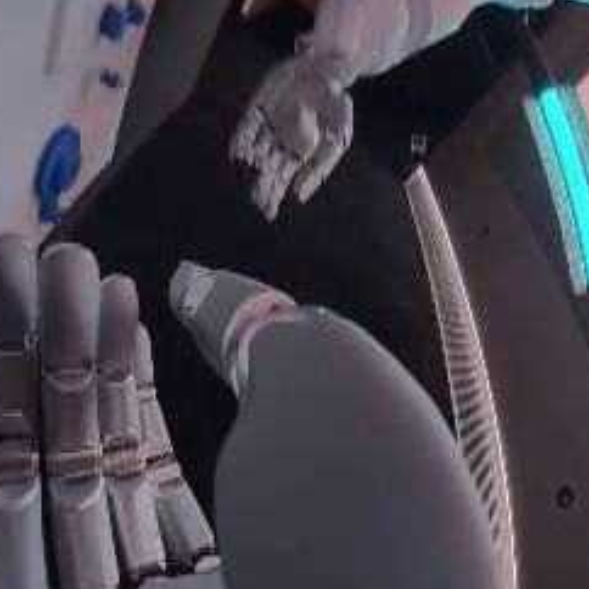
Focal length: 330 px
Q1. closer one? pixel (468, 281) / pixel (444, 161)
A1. Closer: pixel (468, 281)

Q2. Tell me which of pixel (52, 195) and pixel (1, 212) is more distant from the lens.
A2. Pixel (52, 195) is further away.

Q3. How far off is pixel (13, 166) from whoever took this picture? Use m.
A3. Looks like 0.18 metres.

